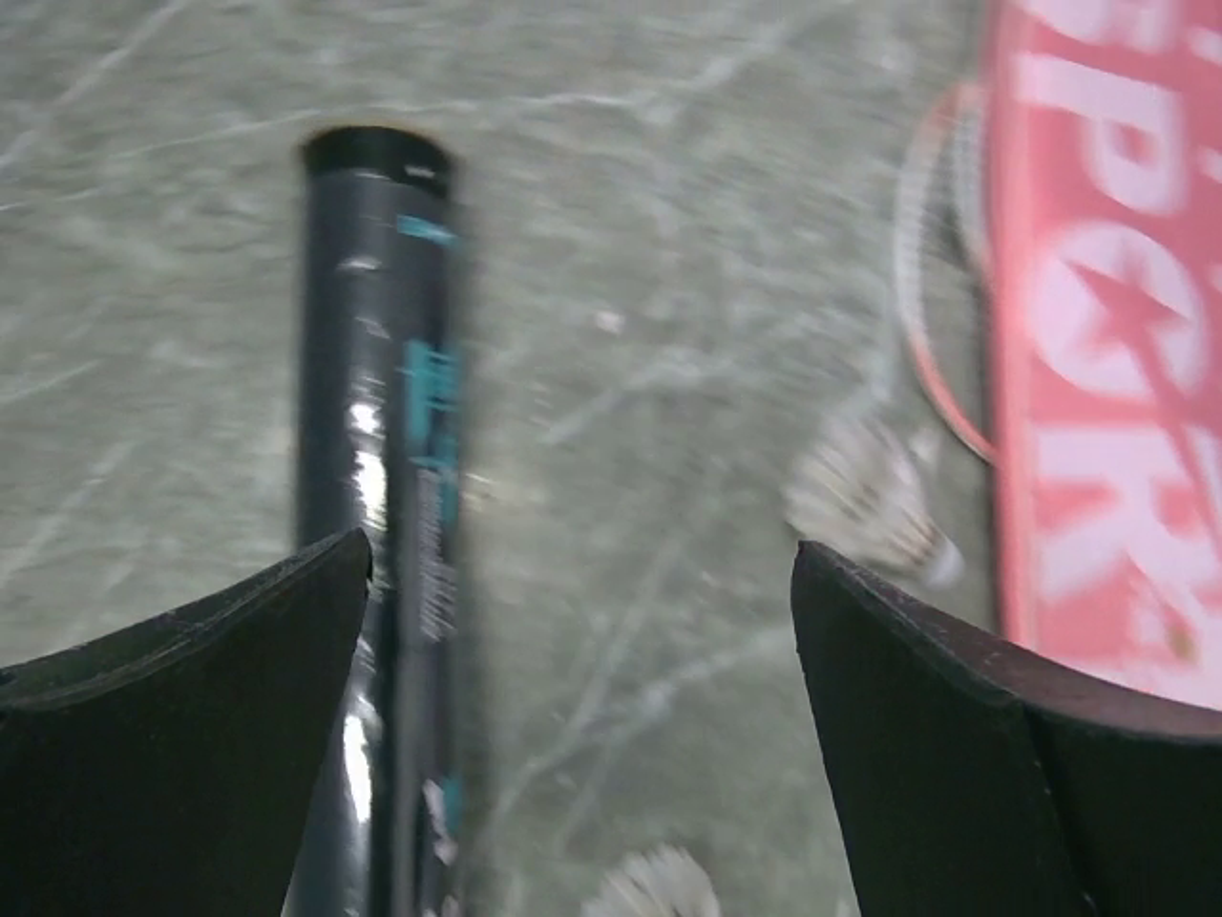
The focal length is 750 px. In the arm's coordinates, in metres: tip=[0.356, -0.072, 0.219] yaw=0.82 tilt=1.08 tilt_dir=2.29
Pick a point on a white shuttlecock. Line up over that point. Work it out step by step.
White shuttlecock: pixel (663, 883)
Spot straight below the gripper: (512, 580)
Gap right in the image ≈ 0.073 m
Gap up in the image ≈ -0.136 m
Image right, in the arm's axes = (cos(yaw), sin(yaw)) = (cos(0.82), sin(0.82)) = (0.682, 0.731)
Image up, in the arm's axes = (-sin(yaw), cos(yaw)) = (-0.731, 0.682)
Move = gap right × image right + gap up × image up = 0.073 × (0.682, 0.731) + (-0.136) × (-0.731, 0.682) = (0.149, -0.039) m
Goal = tip + move = (0.356, -0.072) + (0.149, -0.039) = (0.505, -0.111) m
Length of the move = √(0.149² + (-0.039)²) = 0.154 m
Lined up already (within 0.02 m)? 0.154 ≥ 0.02, so no
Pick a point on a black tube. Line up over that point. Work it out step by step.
Black tube: pixel (379, 362)
Spot straight below the gripper: (512, 580)
Gap right in the image ≈ -0.058 m
Gap up in the image ≈ 0.080 m
Image right, in the arm's axes = (cos(yaw), sin(yaw)) = (cos(0.82), sin(0.82)) = (0.682, 0.731)
Image up, in the arm's axes = (-sin(yaw), cos(yaw)) = (-0.731, 0.682)
Move = gap right × image right + gap up × image up = -0.058 × (0.682, 0.731) + 0.080 × (-0.731, 0.682) = (-0.098, 0.012) m
Goal = tip + move = (0.356, -0.072) + (-0.098, 0.012) = (0.258, -0.060) m
Length of the move = √((-0.098)² + 0.012²) = 0.099 m
Lined up already (within 0.02 m)? 0.099 ≥ 0.02, so no
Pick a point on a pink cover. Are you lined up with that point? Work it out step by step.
Pink cover: pixel (1104, 86)
Spot straight below the gripper: (512, 580)
Gap right in the image ≈ 0.297 m
Gap up in the image ≈ 0.261 m
Image right, in the arm's axes = (cos(yaw), sin(yaw)) = (cos(0.82), sin(0.82)) = (0.682, 0.731)
Image up, in the arm's axes = (-sin(yaw), cos(yaw)) = (-0.731, 0.682)
Move = gap right × image right + gap up × image up = 0.297 × (0.682, 0.731) + 0.261 × (-0.731, 0.682) = (0.012, 0.395) m
Goal = tip + move = (0.356, -0.072) + (0.012, 0.395) = (0.368, 0.323) m
Length of the move = √(0.012² + 0.395²) = 0.395 m
Lined up (within 0.02 m)? 0.395 ≥ 0.02, so no
